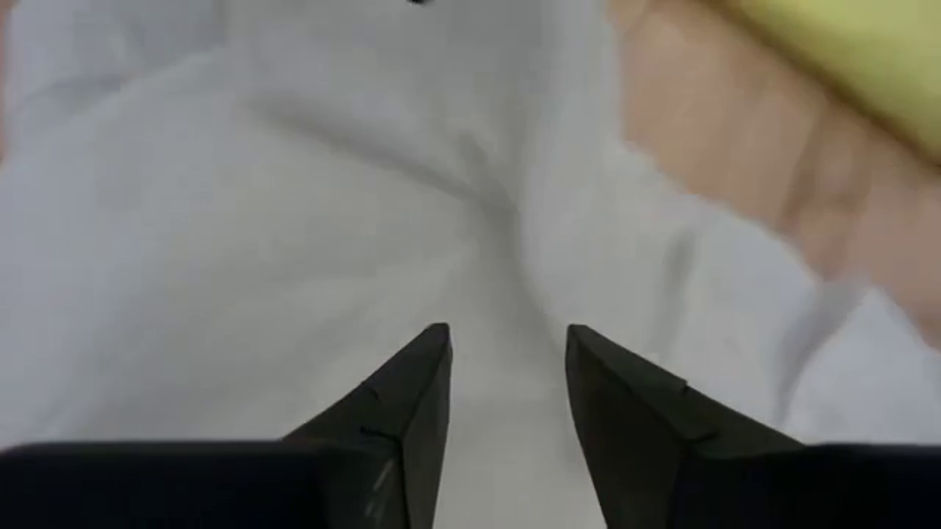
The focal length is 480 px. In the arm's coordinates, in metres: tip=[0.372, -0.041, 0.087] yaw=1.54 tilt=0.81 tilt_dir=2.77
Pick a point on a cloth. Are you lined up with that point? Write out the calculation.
Cloth: pixel (360, 177)
Spot straight below the gripper: (429, 399)
Error right in the image ≈ -0.035 m
Error up in the image ≈ 0.091 m
Image right, in the arm's axes = (cos(yaw), sin(yaw)) = (cos(1.54), sin(1.54)) = (0.031, 1.000)
Image up, in the arm's axes = (-sin(yaw), cos(yaw)) = (-1.000, 0.031)
Move = error right × image right + error up × image up = -0.035 × (0.031, 1.000) + 0.091 × (-1.000, 0.031) = (-0.092, -0.032) m
New position = tip + move = (0.372, -0.041) + (-0.092, -0.032) = (0.280, -0.073) m
Length of the move = √((-0.092)² + (-0.032)²) = 0.097 m
Lined up (within 0.02 m)? 0.097 ≥ 0.02, so no
